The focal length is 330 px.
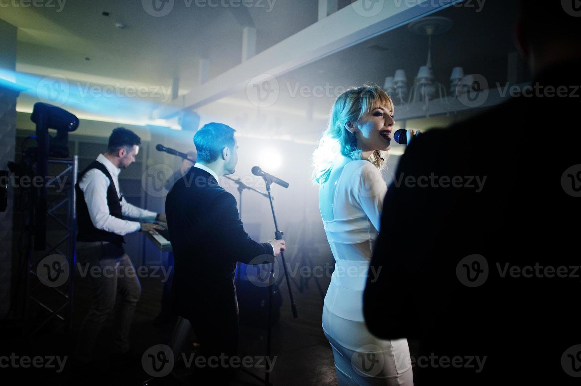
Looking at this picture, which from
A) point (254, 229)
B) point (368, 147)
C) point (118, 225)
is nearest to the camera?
point (368, 147)

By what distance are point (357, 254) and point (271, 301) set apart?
55.1 inches

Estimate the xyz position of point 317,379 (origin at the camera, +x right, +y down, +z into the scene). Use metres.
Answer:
(0.23, 1.56, 2.75)

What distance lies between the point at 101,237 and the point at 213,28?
272 centimetres

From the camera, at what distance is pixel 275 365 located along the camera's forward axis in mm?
2941

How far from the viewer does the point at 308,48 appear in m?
2.93

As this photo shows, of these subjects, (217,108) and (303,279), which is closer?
(303,279)

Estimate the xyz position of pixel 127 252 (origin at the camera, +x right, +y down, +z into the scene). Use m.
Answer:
(-3.24, 1.18, 6.56)

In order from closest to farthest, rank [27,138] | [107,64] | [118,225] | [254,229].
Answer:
[118,225] < [27,138] < [107,64] < [254,229]

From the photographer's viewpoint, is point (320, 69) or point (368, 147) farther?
point (320, 69)

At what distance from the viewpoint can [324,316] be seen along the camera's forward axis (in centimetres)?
129

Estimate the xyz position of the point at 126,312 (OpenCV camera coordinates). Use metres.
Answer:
(-1.43, 1.05, 2.88)

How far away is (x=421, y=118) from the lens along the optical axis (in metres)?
5.78

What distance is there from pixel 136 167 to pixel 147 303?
137 inches

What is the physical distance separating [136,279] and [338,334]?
7.66ft

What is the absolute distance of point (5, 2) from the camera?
137 inches

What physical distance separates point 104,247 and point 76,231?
4.23 feet

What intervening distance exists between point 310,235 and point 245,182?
2.09m

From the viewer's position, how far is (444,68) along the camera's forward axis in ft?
17.0

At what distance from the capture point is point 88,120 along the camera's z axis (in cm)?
662

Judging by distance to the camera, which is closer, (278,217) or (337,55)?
(337,55)

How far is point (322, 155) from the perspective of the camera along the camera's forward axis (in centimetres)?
152

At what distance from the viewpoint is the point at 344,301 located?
1.18m
